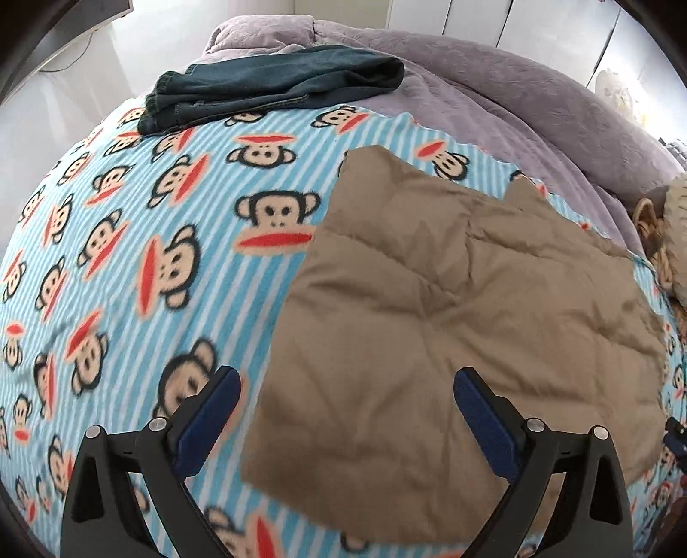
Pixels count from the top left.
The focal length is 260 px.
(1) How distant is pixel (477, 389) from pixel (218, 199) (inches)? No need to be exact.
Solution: Roughly 10 in.
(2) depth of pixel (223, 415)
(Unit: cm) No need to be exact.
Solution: Roughly 9 cm.
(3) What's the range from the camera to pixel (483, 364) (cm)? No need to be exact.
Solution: Roughly 14 cm.
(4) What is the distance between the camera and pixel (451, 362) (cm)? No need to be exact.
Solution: Roughly 15 cm.
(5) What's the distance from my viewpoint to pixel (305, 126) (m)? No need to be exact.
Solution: Roughly 0.29 m.
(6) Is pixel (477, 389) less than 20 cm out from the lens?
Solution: Yep.
